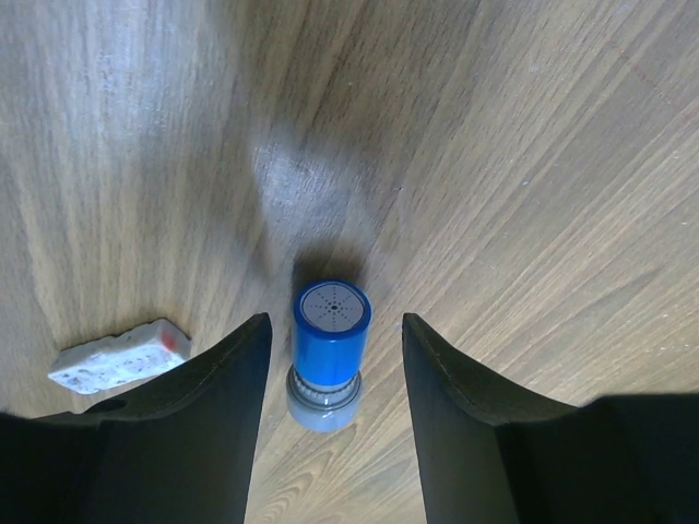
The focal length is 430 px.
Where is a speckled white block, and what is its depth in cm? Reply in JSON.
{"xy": [107, 362], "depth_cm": 16.8}
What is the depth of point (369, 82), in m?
0.106
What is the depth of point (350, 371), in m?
0.159
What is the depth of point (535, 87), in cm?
11.1
